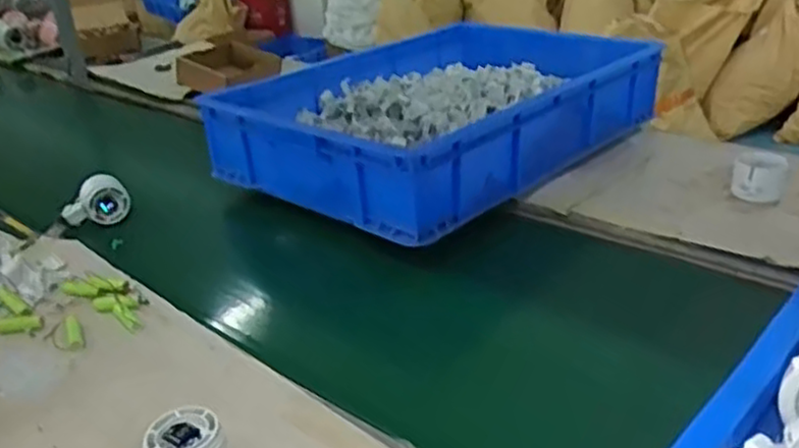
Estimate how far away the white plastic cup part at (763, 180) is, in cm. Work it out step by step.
Edges: (731, 176), (786, 176)
True span ≈ 6.7 cm
Span in pixels = 786 − 731 = 55 px
Focal length ≈ 760 px
Depth = focal length × true span / span in pixels = 760 × 6.7 / 55 = 92.6 cm
